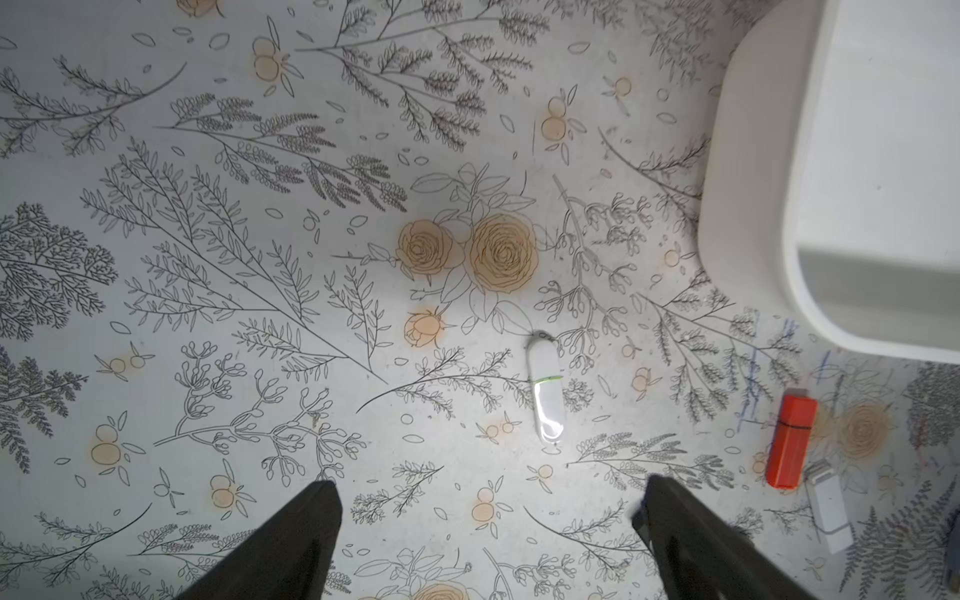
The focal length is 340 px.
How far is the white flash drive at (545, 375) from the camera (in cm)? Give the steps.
Real size ≈ 5.6 cm
Edge pixels: (540, 337), (554, 443)
Apparent size = √((554 - 540)² + (443 - 337)²) = 107 px
Distance = focal length × real size / apparent size = 340 × 5.6 / 107 = 17.8 cm
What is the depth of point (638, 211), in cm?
18.4
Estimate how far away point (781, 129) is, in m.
0.13
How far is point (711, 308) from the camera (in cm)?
19.7
